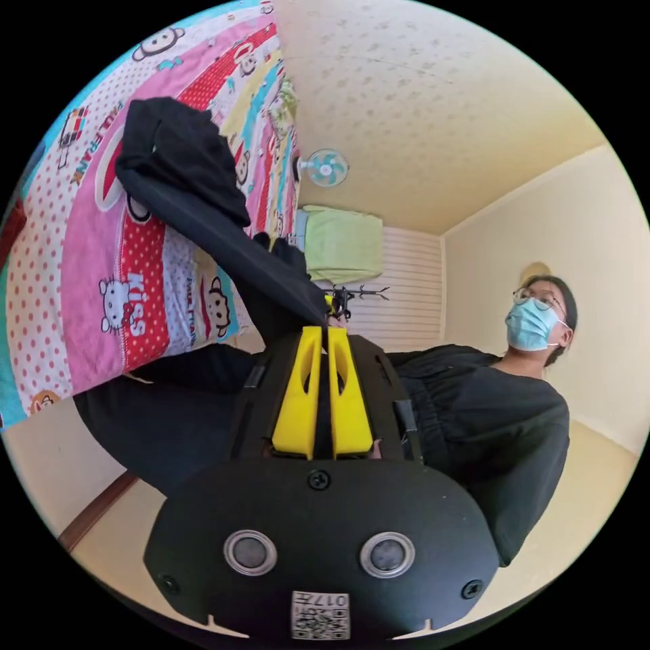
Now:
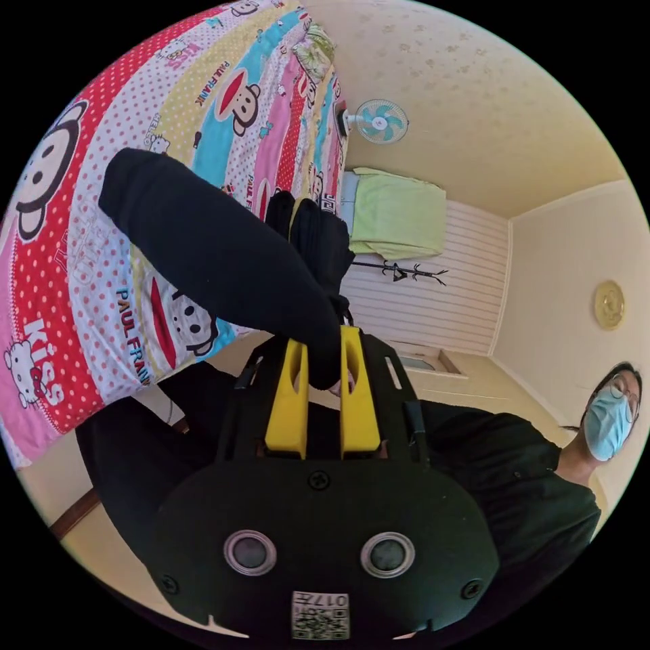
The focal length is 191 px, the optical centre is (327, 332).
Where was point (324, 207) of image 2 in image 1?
[290, 242]
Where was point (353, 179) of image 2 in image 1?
[303, 215]
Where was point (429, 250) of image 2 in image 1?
[372, 272]
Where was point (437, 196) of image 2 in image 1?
[375, 224]
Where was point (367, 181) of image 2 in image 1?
[315, 217]
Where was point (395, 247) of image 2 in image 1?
[342, 272]
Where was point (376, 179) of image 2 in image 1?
[323, 214]
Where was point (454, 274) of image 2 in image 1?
[396, 289]
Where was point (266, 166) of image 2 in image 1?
[251, 214]
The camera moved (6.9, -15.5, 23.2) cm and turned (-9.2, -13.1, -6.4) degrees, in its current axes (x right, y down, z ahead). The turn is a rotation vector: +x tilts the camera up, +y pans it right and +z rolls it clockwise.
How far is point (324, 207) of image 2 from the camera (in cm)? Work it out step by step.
In image 1: (290, 242)
Lens distortion: too large to triangulate
Depth by eye ≈ 47.9 cm
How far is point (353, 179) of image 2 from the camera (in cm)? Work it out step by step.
In image 1: (303, 215)
Lens distortion: too large to triangulate
Depth by eye ≈ 169.8 cm
